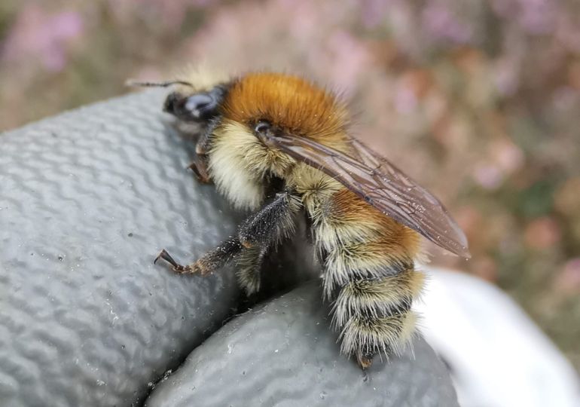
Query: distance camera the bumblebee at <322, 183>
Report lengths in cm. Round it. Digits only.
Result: 4
